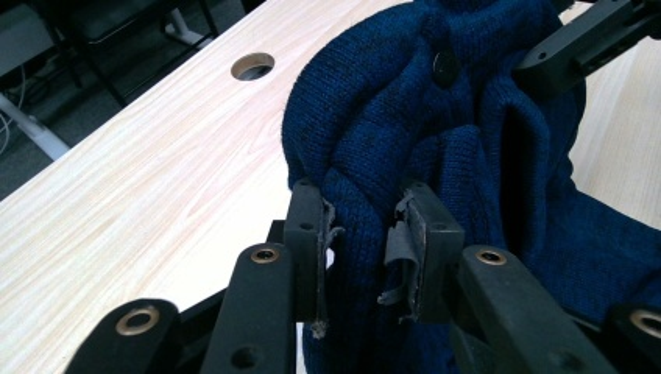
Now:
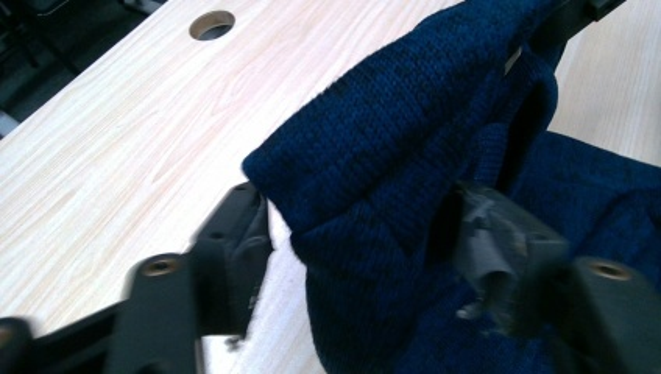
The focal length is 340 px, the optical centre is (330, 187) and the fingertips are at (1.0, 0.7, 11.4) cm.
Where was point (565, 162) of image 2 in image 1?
[595, 229]
